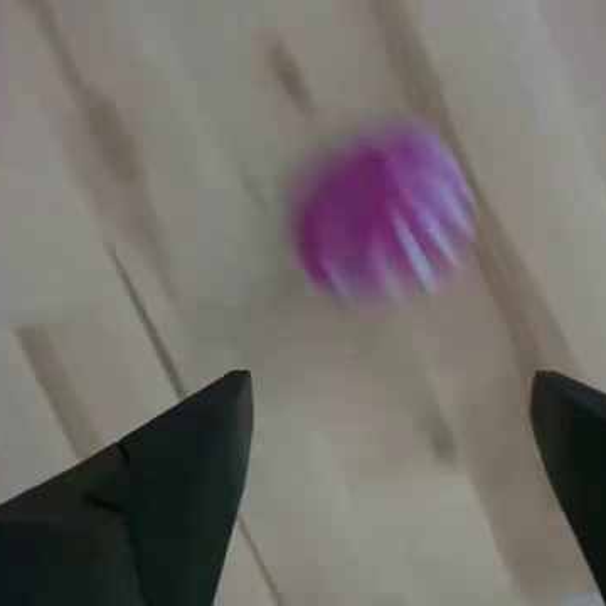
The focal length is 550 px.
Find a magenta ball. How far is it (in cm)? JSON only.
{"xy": [386, 212], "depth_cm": 19.0}
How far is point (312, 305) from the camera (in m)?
0.200
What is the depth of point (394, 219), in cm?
19.0
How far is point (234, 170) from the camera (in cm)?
19.5
